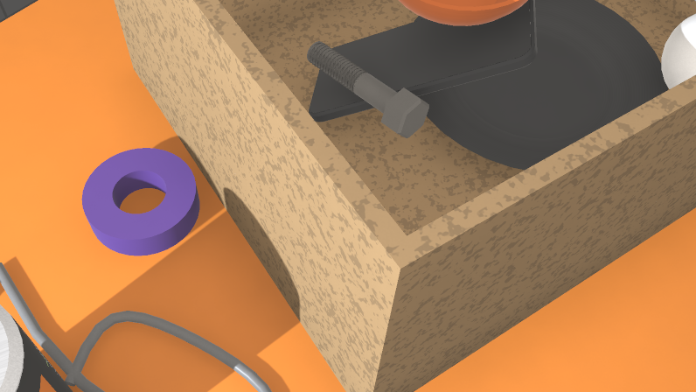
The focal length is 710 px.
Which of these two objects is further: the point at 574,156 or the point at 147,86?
the point at 147,86

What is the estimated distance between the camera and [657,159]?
0.322m

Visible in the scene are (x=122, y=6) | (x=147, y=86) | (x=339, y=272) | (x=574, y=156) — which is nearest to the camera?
(x=574, y=156)

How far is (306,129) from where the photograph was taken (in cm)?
26.9

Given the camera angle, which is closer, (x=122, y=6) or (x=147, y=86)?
(x=122, y=6)

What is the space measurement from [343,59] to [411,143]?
7.3 centimetres

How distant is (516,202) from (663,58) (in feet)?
0.956

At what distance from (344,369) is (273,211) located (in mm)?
91

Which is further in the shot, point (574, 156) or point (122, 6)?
point (122, 6)

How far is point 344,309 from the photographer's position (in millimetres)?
316

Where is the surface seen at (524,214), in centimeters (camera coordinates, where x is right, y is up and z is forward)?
(6.7, -0.7, 27.0)

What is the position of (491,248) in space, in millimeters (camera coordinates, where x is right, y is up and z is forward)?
(56, -21, 278)

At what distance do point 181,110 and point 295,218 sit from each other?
0.493ft

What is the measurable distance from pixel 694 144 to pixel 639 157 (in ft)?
0.187

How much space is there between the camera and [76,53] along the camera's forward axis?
51.8 cm

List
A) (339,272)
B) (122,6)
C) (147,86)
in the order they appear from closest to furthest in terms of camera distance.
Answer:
(339,272) → (122,6) → (147,86)

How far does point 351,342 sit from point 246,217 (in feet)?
0.370

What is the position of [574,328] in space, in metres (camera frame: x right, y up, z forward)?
(0.131, -0.077, 0.413)

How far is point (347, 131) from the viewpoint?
1.590 ft

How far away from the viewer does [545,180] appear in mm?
260

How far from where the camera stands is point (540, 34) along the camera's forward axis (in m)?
0.541

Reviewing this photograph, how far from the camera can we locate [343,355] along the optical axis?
0.356 m

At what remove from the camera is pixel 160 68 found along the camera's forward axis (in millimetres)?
430
